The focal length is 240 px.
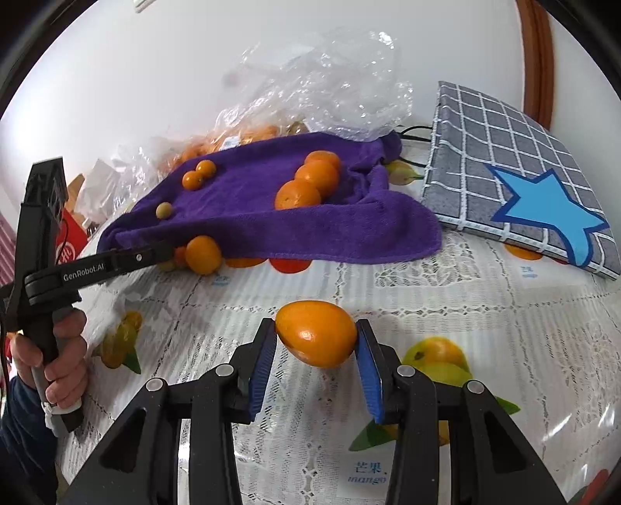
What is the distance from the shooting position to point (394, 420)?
62mm

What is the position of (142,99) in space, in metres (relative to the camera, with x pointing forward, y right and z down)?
(0.406, -0.476, -0.454)

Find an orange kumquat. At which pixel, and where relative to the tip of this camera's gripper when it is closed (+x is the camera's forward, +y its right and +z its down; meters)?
(316, 333), offset (-0.030, -0.001, -0.007)

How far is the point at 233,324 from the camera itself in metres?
0.15

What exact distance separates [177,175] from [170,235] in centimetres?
21.4

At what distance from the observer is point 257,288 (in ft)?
0.57

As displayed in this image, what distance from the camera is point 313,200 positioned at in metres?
0.19

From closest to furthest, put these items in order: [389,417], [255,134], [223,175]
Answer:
[389,417] → [223,175] → [255,134]

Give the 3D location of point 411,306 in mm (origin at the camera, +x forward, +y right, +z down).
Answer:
(138, 60, 26)

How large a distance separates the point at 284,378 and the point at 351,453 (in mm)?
57

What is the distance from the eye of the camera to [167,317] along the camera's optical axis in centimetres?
17.0

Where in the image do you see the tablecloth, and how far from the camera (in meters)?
(446, 295), 0.137 meters

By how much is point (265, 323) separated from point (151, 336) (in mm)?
127

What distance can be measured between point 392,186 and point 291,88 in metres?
0.30

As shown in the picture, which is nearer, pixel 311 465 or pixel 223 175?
pixel 311 465

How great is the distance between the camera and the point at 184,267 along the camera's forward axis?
20.2 centimetres

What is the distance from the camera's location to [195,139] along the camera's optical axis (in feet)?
1.47

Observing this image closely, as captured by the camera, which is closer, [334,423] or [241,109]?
[334,423]

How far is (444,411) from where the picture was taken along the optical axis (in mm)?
60
